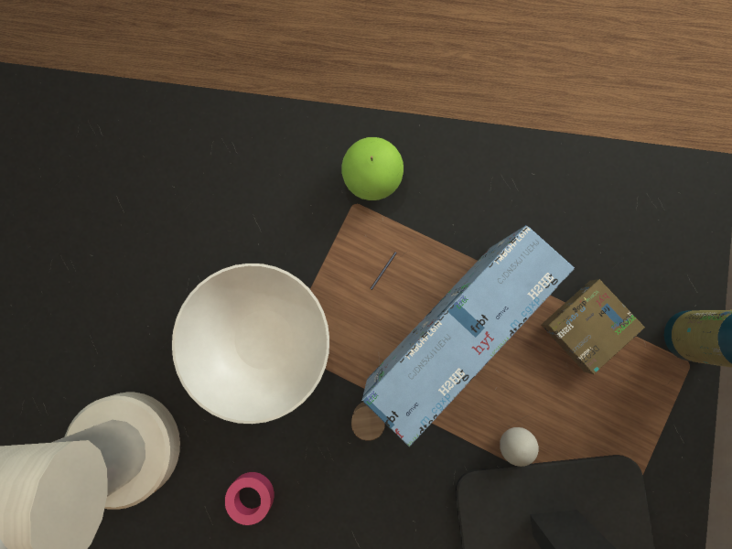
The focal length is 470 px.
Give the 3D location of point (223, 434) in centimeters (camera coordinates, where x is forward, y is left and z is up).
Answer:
(57.9, 17.6, -19.8)

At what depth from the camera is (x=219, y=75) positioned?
1.382 metres

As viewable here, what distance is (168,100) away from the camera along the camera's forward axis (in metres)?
0.620

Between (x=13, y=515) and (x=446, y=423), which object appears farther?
(x=446, y=423)

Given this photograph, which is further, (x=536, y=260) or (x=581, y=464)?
(x=581, y=464)

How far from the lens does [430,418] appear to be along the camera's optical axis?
42.5cm

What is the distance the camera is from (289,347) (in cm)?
58.0

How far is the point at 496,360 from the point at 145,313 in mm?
446

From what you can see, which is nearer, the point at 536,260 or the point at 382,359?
the point at 536,260

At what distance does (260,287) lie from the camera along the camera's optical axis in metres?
0.572

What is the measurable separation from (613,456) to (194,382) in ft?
1.636

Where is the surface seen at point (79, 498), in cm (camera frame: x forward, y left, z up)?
(40.2, 24.7, -19.2)

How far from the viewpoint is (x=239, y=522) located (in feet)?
1.808

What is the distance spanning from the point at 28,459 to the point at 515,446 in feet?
1.530

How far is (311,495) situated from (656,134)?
1.341 m

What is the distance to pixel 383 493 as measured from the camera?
1.859 feet

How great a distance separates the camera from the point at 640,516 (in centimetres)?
54.3

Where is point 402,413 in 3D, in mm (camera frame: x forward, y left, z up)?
(426, -33, -126)

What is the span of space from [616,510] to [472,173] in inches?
17.16

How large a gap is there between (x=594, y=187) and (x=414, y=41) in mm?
979

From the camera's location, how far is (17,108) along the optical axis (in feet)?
2.054
